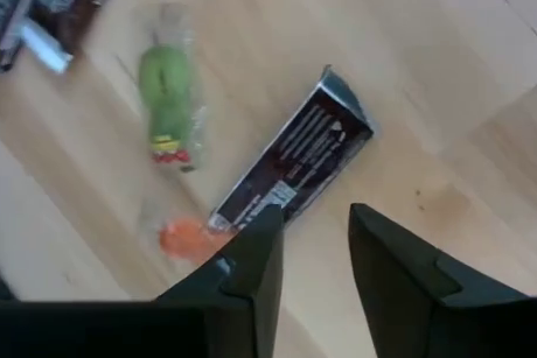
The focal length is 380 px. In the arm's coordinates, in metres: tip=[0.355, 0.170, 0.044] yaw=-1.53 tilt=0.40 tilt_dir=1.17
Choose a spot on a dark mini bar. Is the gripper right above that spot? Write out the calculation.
Dark mini bar: at (293, 153)
Spot straight below the gripper: (356, 184)
Gap right in the image ≈ -0.022 m
Gap up in the image ≈ 0.013 m
Image right, in the arm's axes = (cos(yaw), sin(yaw)) = (cos(-1.53), sin(-1.53)) = (0.041, -0.999)
Image up, in the arm's axes = (-sin(yaw), cos(yaw)) = (0.999, 0.041)
Move = gap right * image right + gap up * image up = -0.022 * (0.041, -0.999) + 0.013 * (0.999, 0.041) = (0.012, 0.023) m
Goal = tip + move = (0.355, 0.170) + (0.012, 0.023) = (0.367, 0.193) m
Length of the move = sqrt(0.012^2 + 0.023^2) = 0.026 m
Lined up (within 0.02 m)? 0.026 >= 0.02, so no
